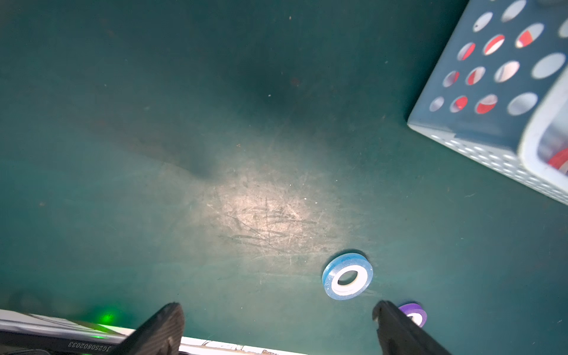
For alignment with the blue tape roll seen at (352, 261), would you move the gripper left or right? right
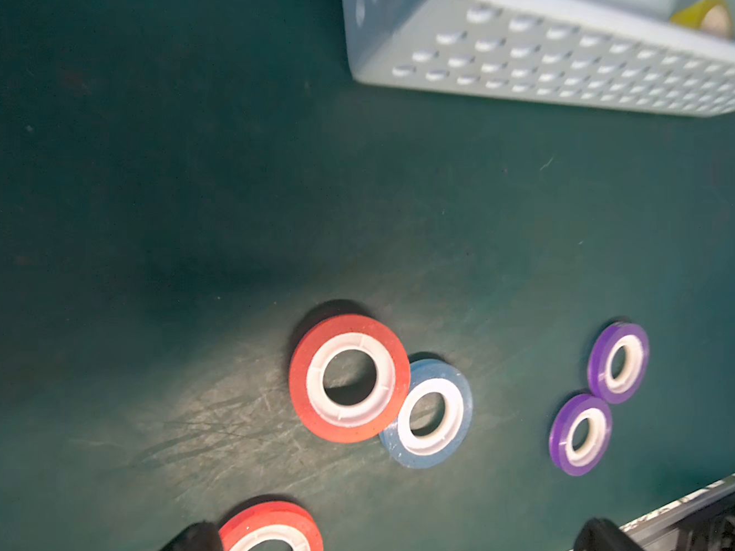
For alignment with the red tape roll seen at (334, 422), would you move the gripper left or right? left
